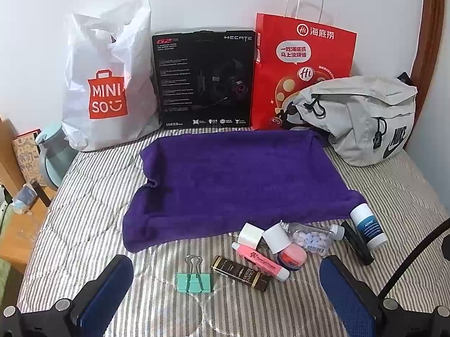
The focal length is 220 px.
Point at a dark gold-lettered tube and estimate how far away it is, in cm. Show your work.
Position in the image: (241, 273)
Edge pixels: (212, 262), (268, 284)
Span in pixels = sqrt((268 - 212)^2 + (284 - 262)^2) = 60 px
Physical span: about 7.8 cm
Distance from the camera = focal length * physical span / span in pixels = 220 * 7.8 / 60 = 28.6 cm
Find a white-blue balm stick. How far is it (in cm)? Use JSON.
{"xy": [368, 226], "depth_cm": 29.5}
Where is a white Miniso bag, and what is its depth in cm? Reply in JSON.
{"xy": [106, 83], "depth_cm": 34.7}
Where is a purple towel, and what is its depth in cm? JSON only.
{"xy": [241, 180], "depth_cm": 39.6}
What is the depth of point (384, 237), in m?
0.28
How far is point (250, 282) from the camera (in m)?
0.27
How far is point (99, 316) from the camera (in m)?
0.07
